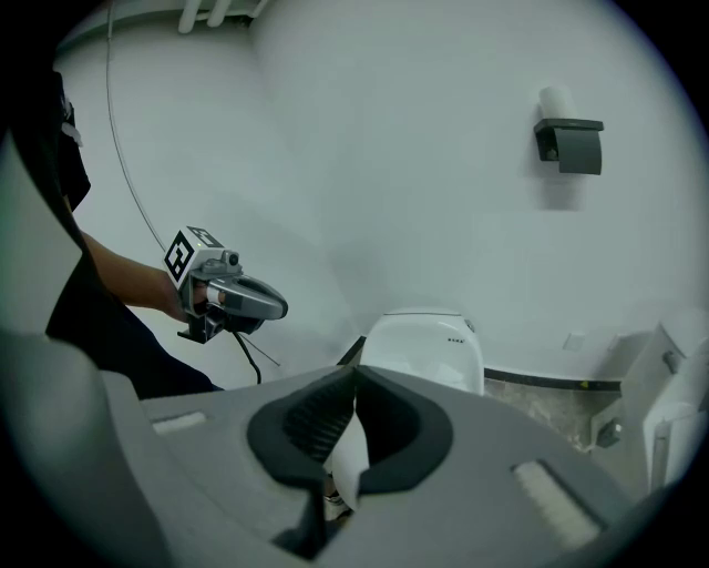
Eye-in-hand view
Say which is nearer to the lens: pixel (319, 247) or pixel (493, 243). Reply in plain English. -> Pixel (493, 243).
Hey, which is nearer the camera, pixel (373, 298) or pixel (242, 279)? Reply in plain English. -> Should be pixel (242, 279).
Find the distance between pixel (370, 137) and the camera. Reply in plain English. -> About 525 mm.
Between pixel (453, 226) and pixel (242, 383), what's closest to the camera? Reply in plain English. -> Pixel (453, 226), by the look of it.
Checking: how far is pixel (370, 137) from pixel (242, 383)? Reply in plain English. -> They're about 1263 mm apart.
